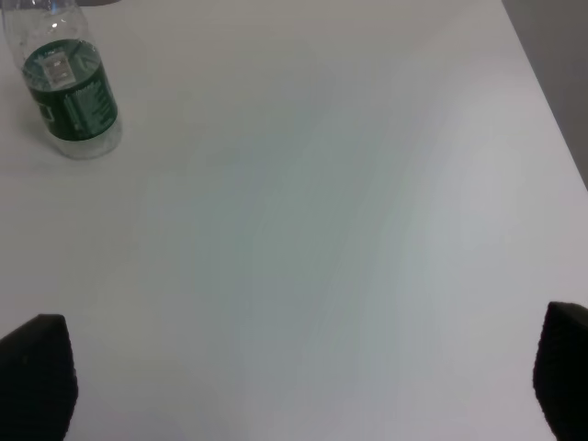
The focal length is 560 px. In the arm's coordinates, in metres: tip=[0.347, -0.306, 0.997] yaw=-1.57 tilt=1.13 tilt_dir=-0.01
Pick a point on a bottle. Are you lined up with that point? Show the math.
Bottle: pixel (56, 55)
Where the gripper would land, going straight down: below the picture
Offset right in the picture ≈ -0.148 m
Offset up in the picture ≈ 0.269 m
Picture right, in the arm's axes = (cos(yaw), sin(yaw)) = (cos(-1.57), sin(-1.57)) = (0.001, -1.000)
Picture up, in the arm's axes = (-sin(yaw), cos(yaw)) = (1.000, 0.001)
Move = offset right × picture right + offset up × picture up = -0.148 × (0.001, -1.000) + 0.269 × (1.000, 0.001) = (0.269, 0.148) m
Goal = tip + move = (0.347, -0.306) + (0.269, 0.148) = (0.616, -0.158) m
Length of the move = √(0.269² + 0.148²) = 0.307 m
Lined up (within 0.02 m)? 0.307 ≥ 0.02, so no
